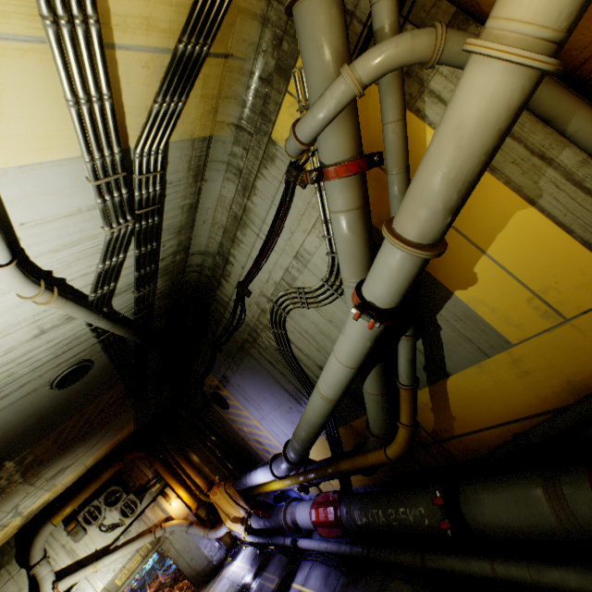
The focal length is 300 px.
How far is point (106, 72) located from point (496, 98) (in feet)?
10.6

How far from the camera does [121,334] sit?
20.4 ft

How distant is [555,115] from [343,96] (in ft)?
5.93

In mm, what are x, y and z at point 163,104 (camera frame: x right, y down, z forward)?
(-1543, -2221, 3441)

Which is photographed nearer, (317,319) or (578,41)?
(578,41)

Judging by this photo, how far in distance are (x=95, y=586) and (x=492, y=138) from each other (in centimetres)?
1820

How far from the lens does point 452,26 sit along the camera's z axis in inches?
122

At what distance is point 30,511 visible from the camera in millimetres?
11227

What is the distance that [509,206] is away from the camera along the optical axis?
3.21 m

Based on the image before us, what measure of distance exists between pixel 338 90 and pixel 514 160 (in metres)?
1.92

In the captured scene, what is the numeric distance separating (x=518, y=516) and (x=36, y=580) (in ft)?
53.6

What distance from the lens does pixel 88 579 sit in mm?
11609

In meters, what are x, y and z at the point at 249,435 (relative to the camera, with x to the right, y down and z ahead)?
(-1.73, 5.15, 10.95)

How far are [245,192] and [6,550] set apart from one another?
1666 centimetres

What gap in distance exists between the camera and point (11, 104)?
97.9 inches

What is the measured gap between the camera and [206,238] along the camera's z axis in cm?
635

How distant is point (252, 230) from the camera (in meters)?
5.62

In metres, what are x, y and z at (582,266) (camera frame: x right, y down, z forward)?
(3.01, -0.31, 3.11)

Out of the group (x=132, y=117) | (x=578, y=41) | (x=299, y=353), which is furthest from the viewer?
(x=299, y=353)

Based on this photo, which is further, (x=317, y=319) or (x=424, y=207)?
(x=317, y=319)

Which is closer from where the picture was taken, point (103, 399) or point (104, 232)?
point (104, 232)

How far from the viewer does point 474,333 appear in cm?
414

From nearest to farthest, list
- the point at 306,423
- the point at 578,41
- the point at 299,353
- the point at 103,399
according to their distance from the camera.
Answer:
the point at 578,41
the point at 306,423
the point at 299,353
the point at 103,399
